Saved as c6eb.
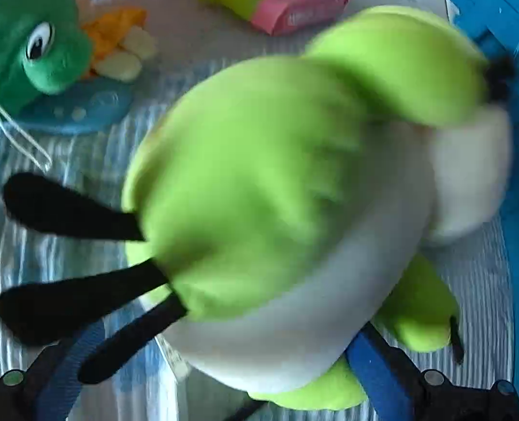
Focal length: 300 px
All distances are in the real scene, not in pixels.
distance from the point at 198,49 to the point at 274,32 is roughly 3 inches
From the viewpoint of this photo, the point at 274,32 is 9 inches away.
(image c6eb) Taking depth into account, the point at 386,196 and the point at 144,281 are 3 inches apart.
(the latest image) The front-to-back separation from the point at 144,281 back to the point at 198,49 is 6 inches.
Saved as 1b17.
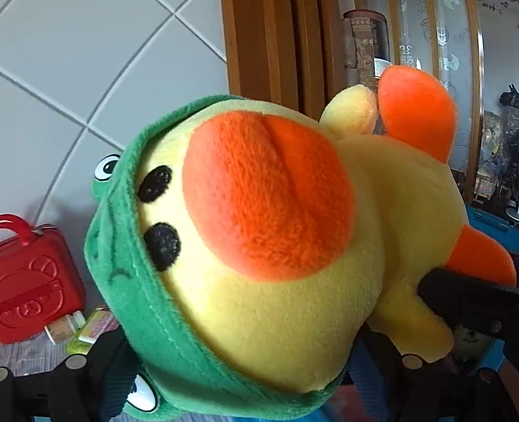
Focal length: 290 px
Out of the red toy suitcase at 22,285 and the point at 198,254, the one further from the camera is the red toy suitcase at 22,285.
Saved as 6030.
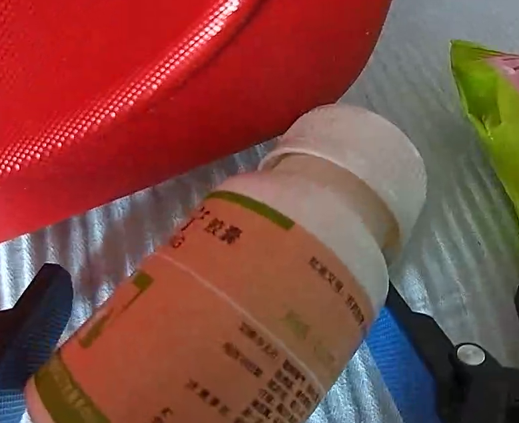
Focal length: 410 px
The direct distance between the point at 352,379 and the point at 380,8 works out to 4 inches.
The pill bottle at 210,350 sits 3 inches from the camera.
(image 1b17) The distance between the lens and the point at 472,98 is 39 inches.
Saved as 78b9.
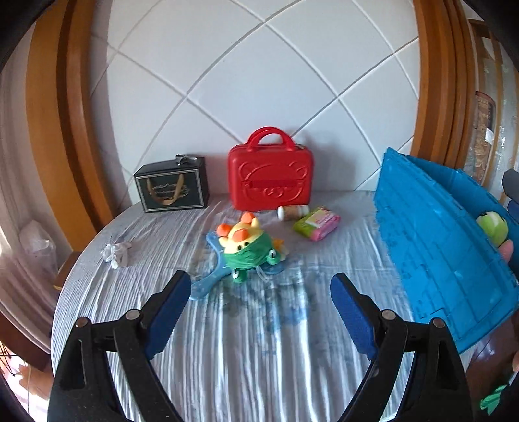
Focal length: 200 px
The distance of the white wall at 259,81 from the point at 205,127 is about 10 inches.
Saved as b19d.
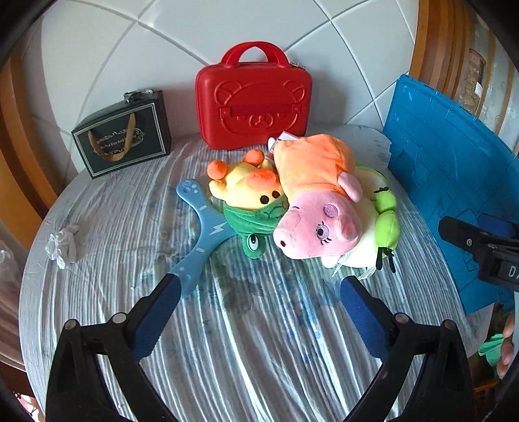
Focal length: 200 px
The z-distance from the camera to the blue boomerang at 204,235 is 13 inches.
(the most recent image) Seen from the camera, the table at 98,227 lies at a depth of 13 inches.
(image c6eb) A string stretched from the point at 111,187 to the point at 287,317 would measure 5 inches.
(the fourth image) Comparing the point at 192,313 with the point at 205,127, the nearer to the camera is the point at 192,313.
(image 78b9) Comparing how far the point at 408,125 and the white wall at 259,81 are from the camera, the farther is the point at 408,125.
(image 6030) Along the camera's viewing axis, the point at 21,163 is 3 inches out.
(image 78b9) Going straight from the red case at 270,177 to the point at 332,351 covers 21 inches.
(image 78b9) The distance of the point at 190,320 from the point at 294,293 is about 10 inches.
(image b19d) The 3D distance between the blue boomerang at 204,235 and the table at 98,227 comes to 10 inches.
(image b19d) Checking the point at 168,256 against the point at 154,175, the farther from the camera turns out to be the point at 154,175.
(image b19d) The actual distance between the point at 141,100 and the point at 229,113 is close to 9 inches.
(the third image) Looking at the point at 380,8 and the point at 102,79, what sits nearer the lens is the point at 102,79.
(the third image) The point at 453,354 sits 3 inches from the camera.
